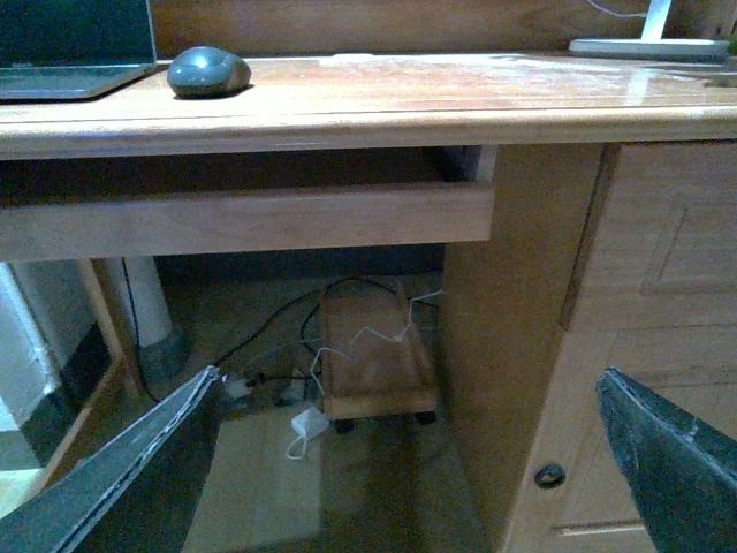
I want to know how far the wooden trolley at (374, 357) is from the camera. 44.3 inches, roughly.
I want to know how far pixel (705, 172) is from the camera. 15.2 inches, roughly.
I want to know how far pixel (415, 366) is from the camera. 43.1 inches, roughly.
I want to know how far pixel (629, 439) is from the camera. 3.6 inches, roughly.
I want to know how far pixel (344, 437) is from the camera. 39.2 inches, roughly.
